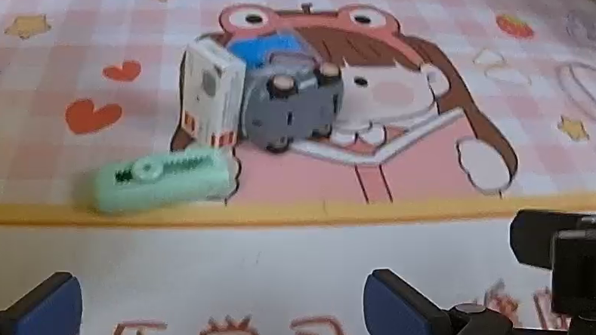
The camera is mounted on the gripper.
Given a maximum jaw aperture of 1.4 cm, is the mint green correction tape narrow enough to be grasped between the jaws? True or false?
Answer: False
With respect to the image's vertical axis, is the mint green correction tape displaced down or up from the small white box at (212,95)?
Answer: down
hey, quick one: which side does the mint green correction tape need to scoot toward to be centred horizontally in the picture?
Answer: right
